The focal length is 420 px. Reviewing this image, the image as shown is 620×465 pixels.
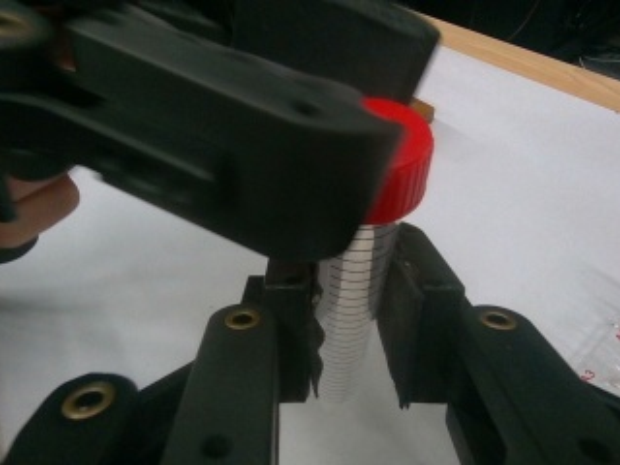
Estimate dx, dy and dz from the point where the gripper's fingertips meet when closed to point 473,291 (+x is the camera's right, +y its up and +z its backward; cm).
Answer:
(9.1, -2.9, -14.1)

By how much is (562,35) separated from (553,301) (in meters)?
1.627

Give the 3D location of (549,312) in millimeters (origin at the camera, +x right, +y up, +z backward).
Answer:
(136, -46, -241)

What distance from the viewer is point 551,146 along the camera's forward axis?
34.4cm

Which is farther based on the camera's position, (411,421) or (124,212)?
(124,212)

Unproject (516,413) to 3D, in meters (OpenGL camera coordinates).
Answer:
(0.030, -0.026, -0.061)

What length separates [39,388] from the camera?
0.748ft

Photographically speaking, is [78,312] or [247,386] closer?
[247,386]

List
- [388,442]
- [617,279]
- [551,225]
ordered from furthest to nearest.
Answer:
[551,225] → [617,279] → [388,442]

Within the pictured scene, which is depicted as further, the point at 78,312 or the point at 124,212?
the point at 124,212

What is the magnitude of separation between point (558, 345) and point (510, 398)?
7.77 inches

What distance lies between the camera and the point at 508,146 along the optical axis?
1.141 feet

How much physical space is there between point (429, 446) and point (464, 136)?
25.6 centimetres

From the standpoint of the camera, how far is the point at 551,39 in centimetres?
143.0

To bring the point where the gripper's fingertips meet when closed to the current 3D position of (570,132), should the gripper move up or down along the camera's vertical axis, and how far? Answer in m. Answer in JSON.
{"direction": "up", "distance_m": 0.090}

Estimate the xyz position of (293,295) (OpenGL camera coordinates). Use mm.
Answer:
(-3, -13, -89)

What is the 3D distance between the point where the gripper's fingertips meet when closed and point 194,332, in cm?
16.2

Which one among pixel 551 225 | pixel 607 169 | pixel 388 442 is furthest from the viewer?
pixel 607 169

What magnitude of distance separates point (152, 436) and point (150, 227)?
25.6 centimetres

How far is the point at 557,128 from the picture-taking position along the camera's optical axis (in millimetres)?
360

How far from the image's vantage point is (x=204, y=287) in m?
0.269

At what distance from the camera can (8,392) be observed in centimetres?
22.8

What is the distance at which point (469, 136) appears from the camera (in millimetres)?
360

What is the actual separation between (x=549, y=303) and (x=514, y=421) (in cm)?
21.5

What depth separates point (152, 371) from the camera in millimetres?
232

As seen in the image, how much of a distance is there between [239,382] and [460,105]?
389mm

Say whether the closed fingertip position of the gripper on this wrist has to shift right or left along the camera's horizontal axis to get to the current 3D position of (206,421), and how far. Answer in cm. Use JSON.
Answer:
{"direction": "left", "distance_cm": 2.2}
